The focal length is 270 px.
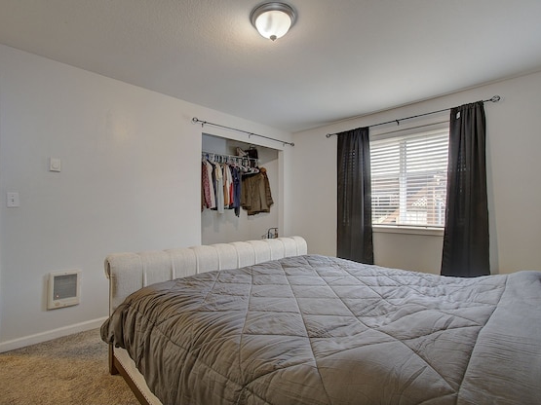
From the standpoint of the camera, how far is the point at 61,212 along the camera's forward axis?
2108 mm

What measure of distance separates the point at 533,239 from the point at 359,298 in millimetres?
2149

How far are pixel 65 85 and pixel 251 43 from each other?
5.25ft

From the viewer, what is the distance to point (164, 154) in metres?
2.76

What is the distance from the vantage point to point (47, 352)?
183cm

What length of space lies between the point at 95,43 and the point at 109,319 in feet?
6.22

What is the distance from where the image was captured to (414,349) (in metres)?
0.75

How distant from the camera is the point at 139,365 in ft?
3.75

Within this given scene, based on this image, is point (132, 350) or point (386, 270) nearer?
point (132, 350)

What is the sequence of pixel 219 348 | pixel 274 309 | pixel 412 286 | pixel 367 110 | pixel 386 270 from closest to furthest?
pixel 219 348 → pixel 274 309 → pixel 412 286 → pixel 386 270 → pixel 367 110

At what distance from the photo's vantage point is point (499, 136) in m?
2.56

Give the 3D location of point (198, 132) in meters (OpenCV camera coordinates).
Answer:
(-0.84, -0.81, 3.05)

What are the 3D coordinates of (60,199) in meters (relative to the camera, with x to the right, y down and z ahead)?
(-1.74, -0.03, 2.11)

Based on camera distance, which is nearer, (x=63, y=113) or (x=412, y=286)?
(x=412, y=286)

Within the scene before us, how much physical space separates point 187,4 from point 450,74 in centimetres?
223

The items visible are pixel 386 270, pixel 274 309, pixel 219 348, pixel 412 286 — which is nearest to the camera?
pixel 219 348

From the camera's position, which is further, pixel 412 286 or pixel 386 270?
pixel 386 270

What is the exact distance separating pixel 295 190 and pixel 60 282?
3.07 metres

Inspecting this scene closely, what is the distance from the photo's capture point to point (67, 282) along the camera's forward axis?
213 cm

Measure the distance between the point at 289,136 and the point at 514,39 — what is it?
8.74 feet

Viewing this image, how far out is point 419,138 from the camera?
10.1 ft

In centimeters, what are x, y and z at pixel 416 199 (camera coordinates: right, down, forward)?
(162, -4, 307)

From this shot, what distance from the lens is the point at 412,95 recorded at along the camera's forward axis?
9.36ft
